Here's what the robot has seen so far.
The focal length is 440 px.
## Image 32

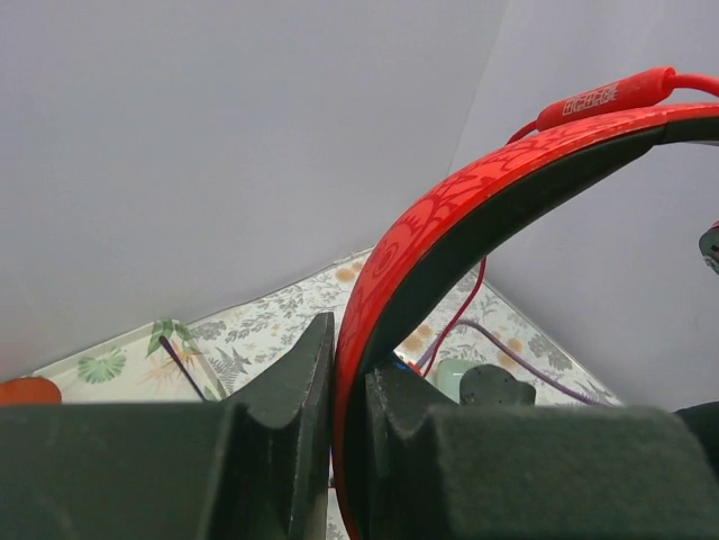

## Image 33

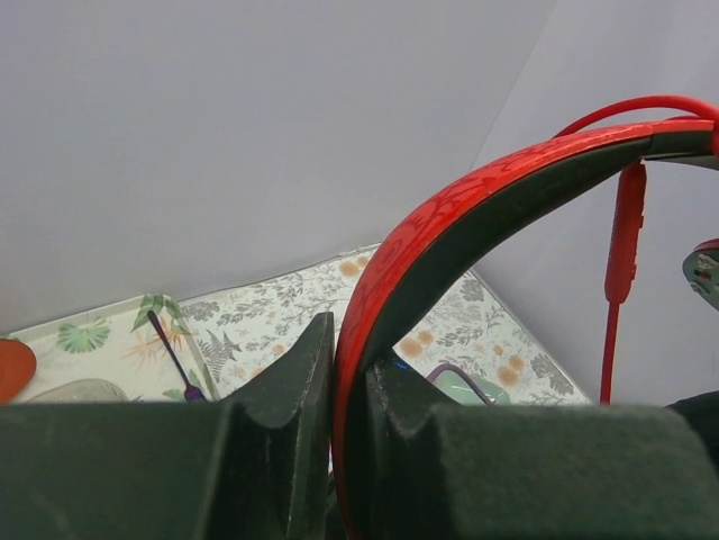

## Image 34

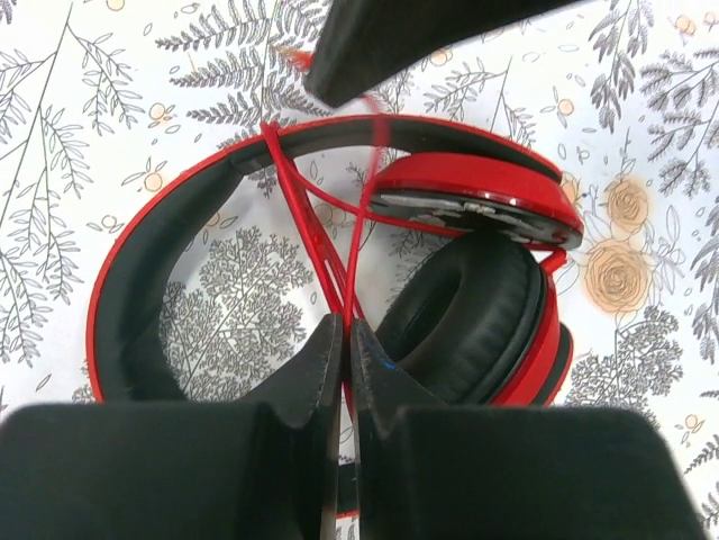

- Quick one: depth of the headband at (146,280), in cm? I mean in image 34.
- The headband at (146,280) sits about 17.3 centimeters away.
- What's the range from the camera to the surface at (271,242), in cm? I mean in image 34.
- Depth: 21.0 centimeters.
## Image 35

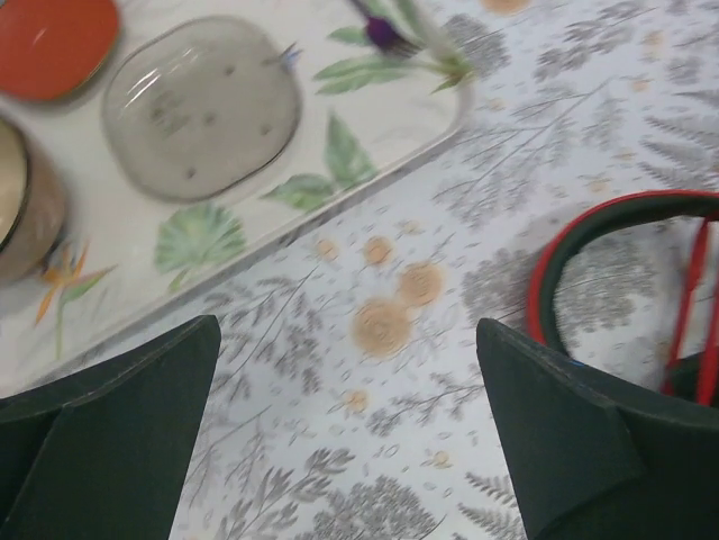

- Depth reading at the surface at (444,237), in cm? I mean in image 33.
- It's about 10.1 centimeters away.
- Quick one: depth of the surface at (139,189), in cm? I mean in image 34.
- I'd say 20.2 centimeters.
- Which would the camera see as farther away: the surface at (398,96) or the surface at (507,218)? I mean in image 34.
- The surface at (398,96) is deeper.
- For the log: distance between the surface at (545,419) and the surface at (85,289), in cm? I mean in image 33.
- Estimated: 74.2 centimeters.
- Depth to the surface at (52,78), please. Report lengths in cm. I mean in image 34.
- It's 19.9 centimeters away.
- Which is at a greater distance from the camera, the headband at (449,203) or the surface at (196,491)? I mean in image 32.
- The farther one is the headband at (449,203).
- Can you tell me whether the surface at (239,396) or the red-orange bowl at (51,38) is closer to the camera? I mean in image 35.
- The nearer one is the surface at (239,396).
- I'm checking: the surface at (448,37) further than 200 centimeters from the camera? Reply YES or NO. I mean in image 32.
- NO
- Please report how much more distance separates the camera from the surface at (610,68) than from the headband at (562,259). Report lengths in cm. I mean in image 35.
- I'd say 6.3 centimeters.
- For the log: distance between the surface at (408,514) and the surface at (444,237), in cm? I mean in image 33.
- approx 6.2 centimeters
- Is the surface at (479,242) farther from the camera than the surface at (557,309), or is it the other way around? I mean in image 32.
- Looks like the surface at (557,309).
